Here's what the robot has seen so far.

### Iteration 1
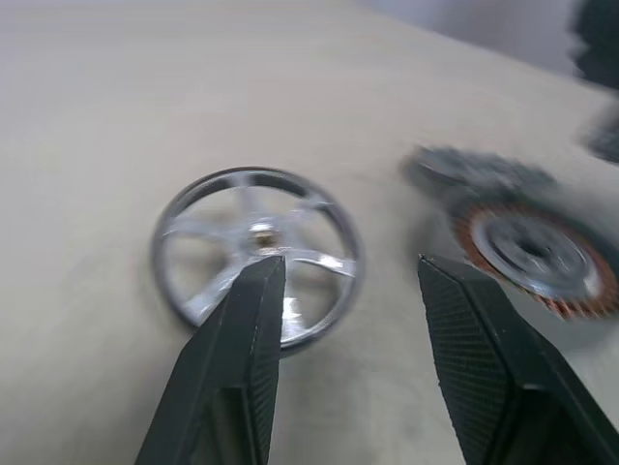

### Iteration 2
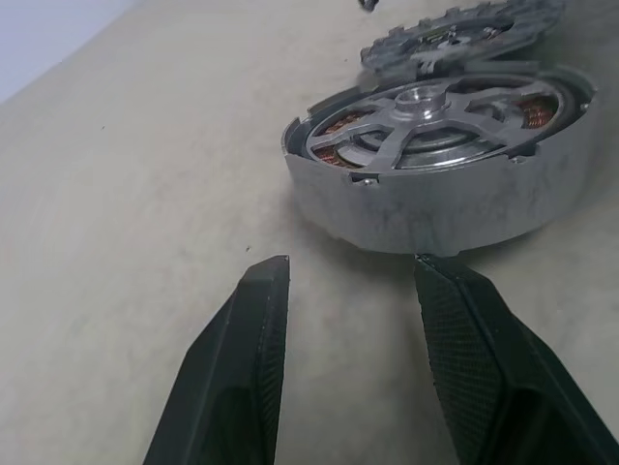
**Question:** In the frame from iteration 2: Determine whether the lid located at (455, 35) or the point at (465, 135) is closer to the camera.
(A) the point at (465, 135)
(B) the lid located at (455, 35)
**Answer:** A

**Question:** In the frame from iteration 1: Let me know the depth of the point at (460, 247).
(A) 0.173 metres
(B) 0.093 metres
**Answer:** A

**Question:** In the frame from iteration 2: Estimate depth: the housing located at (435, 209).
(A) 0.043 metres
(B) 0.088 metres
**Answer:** B

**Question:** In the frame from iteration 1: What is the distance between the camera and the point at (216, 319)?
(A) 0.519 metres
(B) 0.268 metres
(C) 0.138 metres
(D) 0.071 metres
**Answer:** D

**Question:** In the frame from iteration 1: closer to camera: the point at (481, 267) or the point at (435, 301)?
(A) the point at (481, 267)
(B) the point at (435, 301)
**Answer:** B

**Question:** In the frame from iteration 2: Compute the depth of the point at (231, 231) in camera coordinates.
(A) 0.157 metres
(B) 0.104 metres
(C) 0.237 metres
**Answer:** A

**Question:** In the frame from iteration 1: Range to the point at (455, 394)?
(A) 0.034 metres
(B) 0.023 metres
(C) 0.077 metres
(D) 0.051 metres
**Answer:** C

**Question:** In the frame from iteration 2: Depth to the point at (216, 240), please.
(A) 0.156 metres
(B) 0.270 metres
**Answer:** A

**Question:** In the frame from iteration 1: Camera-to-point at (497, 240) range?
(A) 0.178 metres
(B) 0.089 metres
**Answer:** A

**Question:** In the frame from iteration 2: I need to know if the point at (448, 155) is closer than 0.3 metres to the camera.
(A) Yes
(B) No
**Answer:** A

